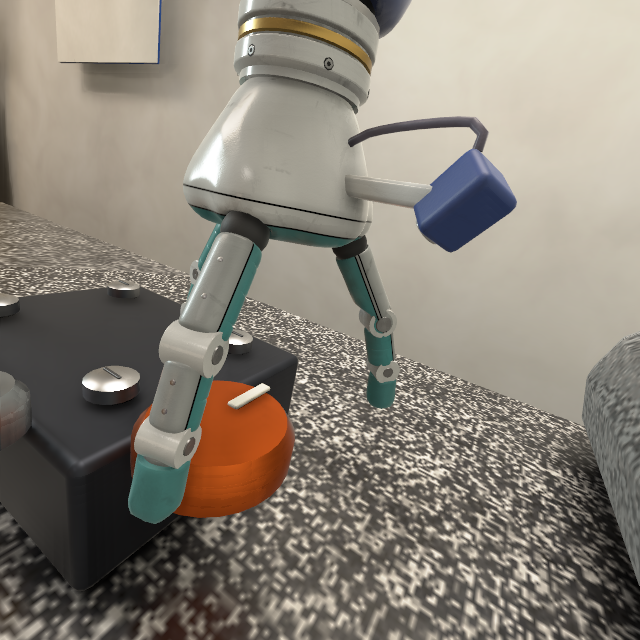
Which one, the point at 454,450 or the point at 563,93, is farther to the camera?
the point at 563,93

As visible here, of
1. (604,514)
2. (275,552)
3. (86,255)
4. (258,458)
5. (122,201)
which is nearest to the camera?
(258,458)

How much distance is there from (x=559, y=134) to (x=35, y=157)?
3.15m

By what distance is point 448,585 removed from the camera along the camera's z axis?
0.26m

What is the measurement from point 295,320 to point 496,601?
572 mm

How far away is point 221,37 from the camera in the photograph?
1.51 m

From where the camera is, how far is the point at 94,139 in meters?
2.08

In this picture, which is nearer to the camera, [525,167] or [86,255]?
[86,255]

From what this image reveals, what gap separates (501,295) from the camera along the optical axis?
116.1cm

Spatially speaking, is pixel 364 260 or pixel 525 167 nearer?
pixel 364 260

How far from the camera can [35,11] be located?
2131 mm

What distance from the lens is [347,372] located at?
0.57 metres

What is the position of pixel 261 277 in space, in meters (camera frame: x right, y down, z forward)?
(-0.280, -0.204, 1.654)

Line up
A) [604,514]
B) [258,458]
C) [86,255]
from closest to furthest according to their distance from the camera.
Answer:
[258,458] < [604,514] < [86,255]

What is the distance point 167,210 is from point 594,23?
6.079ft

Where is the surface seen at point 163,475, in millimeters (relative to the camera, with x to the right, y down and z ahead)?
(-53, 53, 117)

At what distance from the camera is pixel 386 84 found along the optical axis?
121.2 centimetres

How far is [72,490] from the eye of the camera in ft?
0.60

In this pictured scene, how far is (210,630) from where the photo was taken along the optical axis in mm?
209

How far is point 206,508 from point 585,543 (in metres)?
0.37

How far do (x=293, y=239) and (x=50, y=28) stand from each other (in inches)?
120.72

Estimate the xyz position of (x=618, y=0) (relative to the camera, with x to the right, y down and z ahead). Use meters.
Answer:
(0.775, -0.829, 0.896)

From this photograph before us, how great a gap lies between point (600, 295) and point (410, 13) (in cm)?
108.4
